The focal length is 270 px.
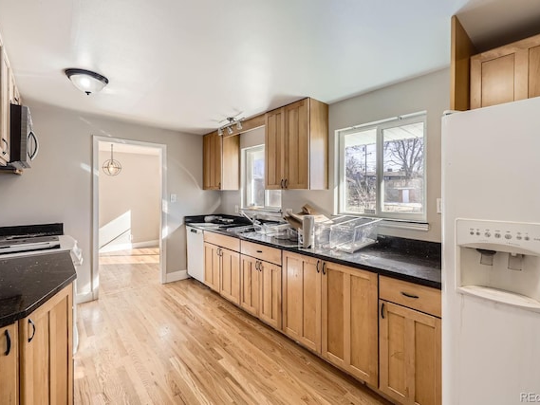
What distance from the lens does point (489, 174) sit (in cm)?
111

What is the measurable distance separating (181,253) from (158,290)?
25.2 inches

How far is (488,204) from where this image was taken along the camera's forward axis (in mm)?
1111

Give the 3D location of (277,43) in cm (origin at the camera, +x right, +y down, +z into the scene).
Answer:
(5, -100, 167)

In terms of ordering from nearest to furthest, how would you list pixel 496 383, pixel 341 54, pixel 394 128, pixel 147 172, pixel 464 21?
pixel 496 383
pixel 464 21
pixel 341 54
pixel 394 128
pixel 147 172

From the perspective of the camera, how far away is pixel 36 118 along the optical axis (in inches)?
119

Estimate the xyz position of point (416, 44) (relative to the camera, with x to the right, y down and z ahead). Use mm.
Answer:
(918, -994, 1637)

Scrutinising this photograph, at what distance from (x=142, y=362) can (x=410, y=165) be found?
2.70 m

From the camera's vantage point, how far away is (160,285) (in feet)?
12.6

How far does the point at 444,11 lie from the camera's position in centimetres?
135

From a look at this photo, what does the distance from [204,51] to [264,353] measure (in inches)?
92.5

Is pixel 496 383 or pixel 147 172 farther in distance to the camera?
pixel 147 172

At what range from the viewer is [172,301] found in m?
3.30

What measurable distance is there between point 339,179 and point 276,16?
1.64 meters

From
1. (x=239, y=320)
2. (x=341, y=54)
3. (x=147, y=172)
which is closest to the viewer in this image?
(x=341, y=54)

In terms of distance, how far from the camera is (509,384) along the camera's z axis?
106 centimetres

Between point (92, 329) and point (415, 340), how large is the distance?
287 cm

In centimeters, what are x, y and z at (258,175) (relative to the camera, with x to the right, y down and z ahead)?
(-16, -39, 388)

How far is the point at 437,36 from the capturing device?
1551mm

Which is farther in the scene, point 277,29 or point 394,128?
point 394,128

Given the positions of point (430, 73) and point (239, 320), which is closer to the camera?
point (430, 73)

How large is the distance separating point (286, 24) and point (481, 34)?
1144 mm

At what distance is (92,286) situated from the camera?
3.37 meters
